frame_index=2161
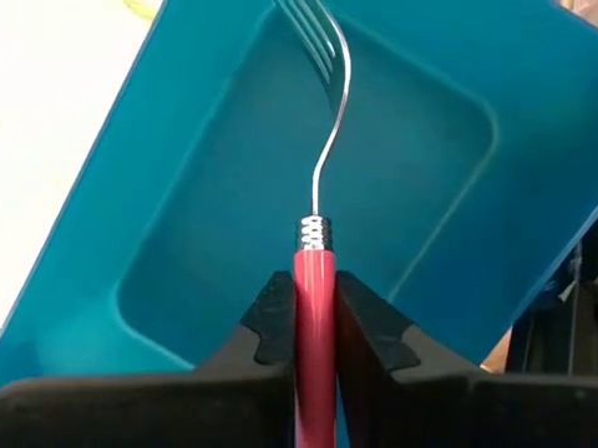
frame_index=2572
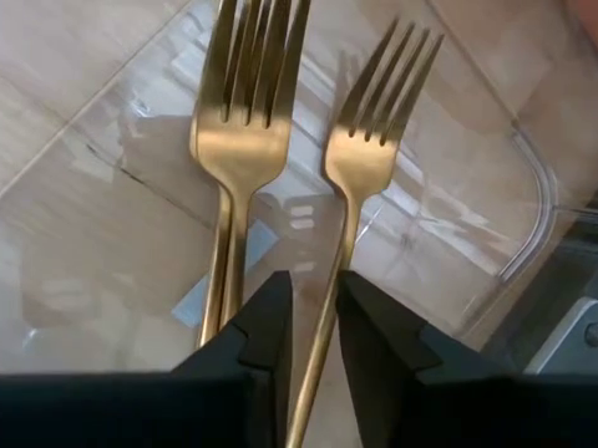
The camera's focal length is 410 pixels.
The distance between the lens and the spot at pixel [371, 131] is 13 centimeters.
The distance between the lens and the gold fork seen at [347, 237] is 13 centimeters.
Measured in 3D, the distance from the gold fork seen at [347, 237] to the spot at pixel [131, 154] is 7 centimeters.
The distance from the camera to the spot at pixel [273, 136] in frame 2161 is 17 centimeters.
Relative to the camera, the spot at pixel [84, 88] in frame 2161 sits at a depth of 17 centimeters.
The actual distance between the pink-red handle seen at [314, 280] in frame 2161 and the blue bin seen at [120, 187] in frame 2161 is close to 9 centimeters.
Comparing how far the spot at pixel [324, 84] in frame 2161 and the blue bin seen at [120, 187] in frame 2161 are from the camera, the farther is the spot at pixel [324, 84] in frame 2161.
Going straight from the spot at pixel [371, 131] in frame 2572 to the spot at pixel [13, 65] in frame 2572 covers 10 centimeters.
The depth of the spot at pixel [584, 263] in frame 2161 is 11 centimeters.
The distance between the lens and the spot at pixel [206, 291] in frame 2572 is 13 centimeters.
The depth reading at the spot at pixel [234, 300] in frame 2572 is 12 centimeters.
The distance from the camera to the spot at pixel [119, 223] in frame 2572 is 12 centimeters.
